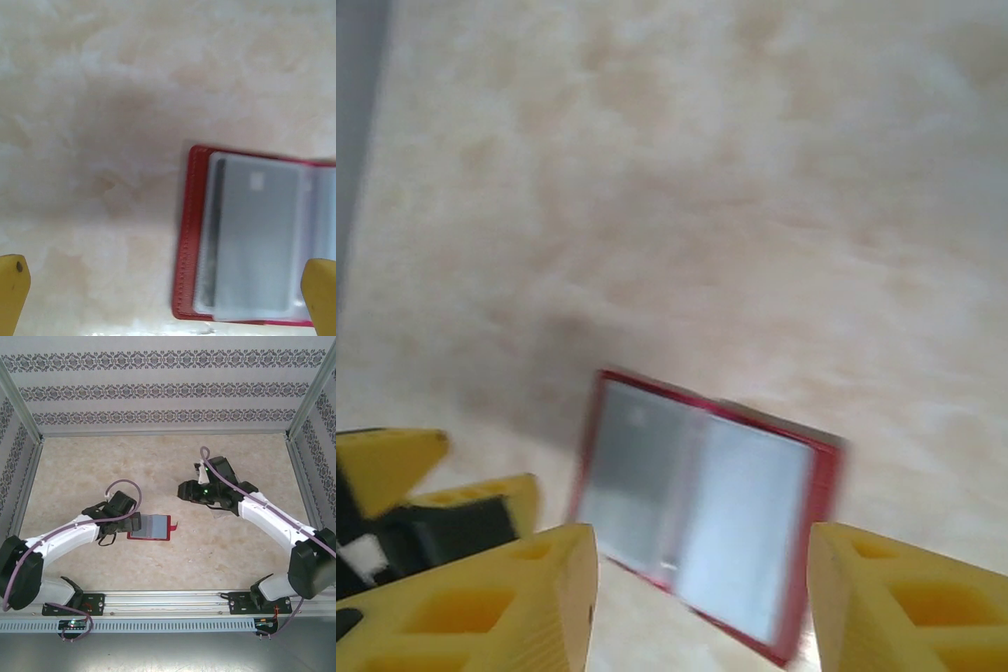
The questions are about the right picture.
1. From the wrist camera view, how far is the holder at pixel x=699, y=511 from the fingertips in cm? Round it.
I'd put it at 20 centimeters.
